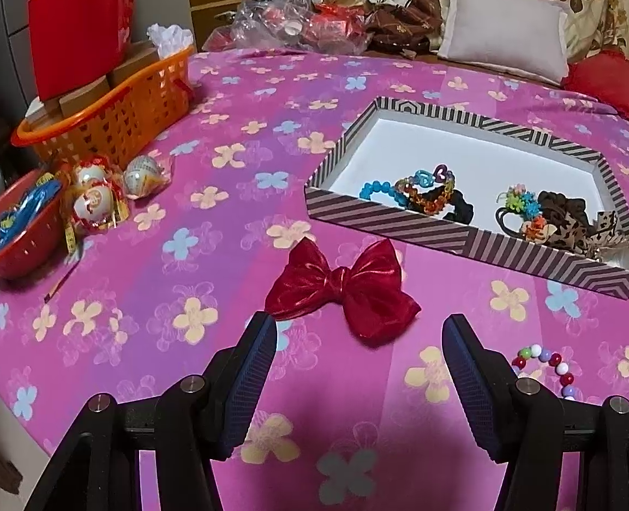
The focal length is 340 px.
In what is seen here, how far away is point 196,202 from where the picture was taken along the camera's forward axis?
0.35 meters

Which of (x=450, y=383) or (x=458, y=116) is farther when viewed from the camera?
(x=458, y=116)

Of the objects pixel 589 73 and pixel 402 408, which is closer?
pixel 402 408

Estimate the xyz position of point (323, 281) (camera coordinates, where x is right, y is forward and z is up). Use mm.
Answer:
(6, 245, -19)

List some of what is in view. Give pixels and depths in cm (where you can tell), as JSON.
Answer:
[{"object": "orange basket", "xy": [111, 124], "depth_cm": 36.4}, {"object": "red bowl", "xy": [15, 233]}, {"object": "red bow", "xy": [348, 290], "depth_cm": 23.7}, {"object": "multicoloured bead bracelet", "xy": [547, 366]}, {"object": "striped box", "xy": [449, 235], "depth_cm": 25.6}]

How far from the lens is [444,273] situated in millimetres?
260

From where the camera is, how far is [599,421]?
51mm

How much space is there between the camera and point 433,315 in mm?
235

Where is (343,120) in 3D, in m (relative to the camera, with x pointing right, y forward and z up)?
(0.039, 0.452, 0.193)

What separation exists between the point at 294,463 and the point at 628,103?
0.96 metres

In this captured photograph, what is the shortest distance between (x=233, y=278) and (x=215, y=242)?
0.05m

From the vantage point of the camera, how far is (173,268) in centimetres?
29.0

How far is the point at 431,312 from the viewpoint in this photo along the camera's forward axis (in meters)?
0.24

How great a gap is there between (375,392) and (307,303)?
80mm

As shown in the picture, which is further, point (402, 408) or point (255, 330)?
point (402, 408)

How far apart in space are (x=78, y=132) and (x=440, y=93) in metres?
0.57

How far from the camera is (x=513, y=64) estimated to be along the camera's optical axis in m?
0.71

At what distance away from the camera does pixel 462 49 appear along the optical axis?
0.75 m
